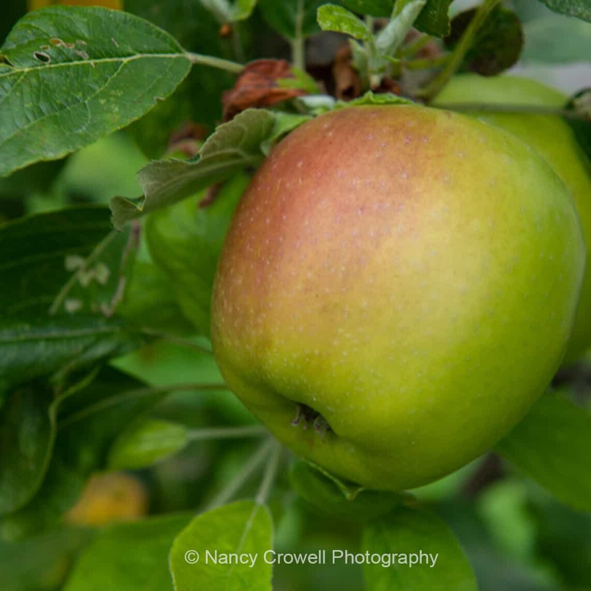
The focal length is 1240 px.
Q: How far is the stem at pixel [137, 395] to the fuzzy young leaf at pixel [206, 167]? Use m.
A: 0.084
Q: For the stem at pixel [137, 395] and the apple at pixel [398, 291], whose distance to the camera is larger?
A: stem
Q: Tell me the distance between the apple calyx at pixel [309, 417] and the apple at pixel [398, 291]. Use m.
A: 0.038
